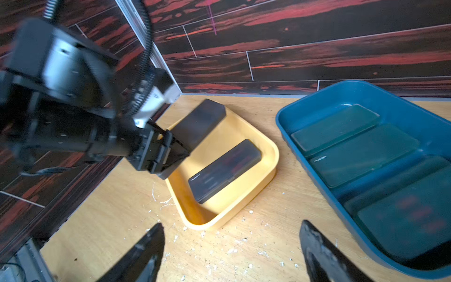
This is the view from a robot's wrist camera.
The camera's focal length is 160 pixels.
<question>Which side of the image would the black pencil case at 199,123 move toward on its way to the blue box at 283,117, the left or the right?</question>
<answer>right</answer>
<question>Horizontally in the frame, is the hand to the right or left of the yellow box at 244,195?</question>
<answer>left</answer>
<question>In the frame, which way do you look from the yellow box at 244,195 to find the blue box at 283,117: down or up?</question>
<answer>up</answer>
<question>with the black pencil case at 199,123 as reference, is the yellow box at 244,195 up or down in the image</question>
<answer>down</answer>
